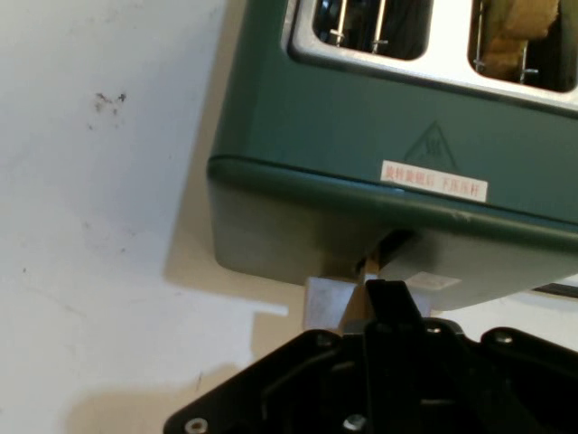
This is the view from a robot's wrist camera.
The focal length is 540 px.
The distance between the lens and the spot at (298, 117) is 15.2 centimeters.
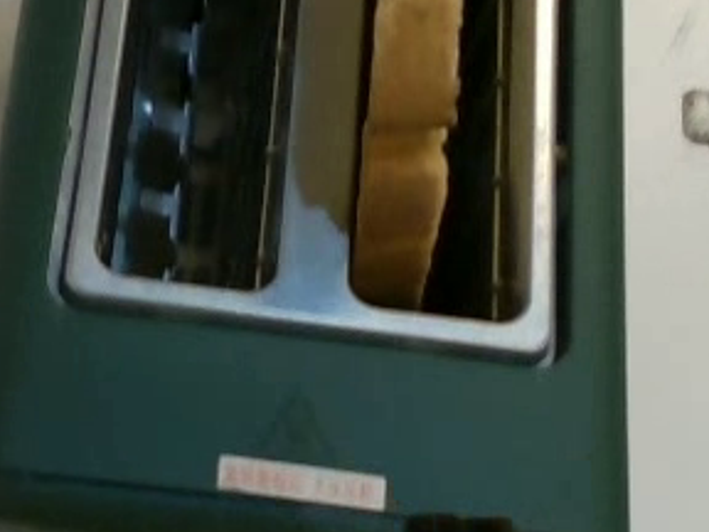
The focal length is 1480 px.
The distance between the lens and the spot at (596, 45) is 31.4 centimeters.
